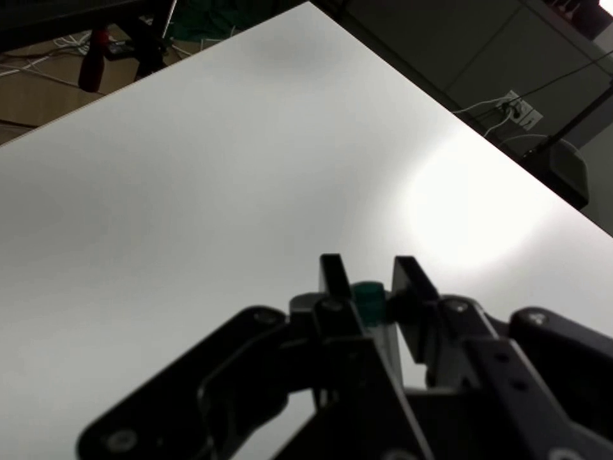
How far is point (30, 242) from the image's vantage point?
12.06 inches

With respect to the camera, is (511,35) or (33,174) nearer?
(33,174)

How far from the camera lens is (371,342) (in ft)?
0.344

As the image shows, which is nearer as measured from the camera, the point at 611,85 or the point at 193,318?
the point at 193,318

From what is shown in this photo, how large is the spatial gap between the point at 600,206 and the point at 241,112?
9.170 ft

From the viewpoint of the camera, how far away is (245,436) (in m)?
0.113

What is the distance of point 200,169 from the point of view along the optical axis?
437 millimetres

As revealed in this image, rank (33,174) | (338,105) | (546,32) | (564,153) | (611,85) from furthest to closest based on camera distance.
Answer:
(546,32), (564,153), (611,85), (338,105), (33,174)

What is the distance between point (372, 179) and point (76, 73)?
134.2 centimetres

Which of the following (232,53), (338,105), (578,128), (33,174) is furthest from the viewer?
(578,128)

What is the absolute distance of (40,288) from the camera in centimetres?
29.2

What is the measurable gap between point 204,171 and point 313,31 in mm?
463

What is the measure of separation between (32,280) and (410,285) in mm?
253

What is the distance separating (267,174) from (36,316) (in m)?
0.265

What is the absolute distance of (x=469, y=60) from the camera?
115.59 inches

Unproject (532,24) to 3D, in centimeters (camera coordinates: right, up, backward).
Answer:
(127.1, 116.0, -271.1)

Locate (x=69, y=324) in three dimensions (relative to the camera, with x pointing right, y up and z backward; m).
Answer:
(-0.149, -0.060, -0.288)

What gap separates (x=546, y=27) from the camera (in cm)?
268.9

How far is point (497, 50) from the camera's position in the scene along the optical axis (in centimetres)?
284.5

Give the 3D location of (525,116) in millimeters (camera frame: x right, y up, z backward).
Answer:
(1345, 698, -2948)

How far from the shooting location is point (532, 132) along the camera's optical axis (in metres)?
2.971

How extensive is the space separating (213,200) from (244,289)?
93 mm

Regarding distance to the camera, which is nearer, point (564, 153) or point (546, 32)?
point (564, 153)
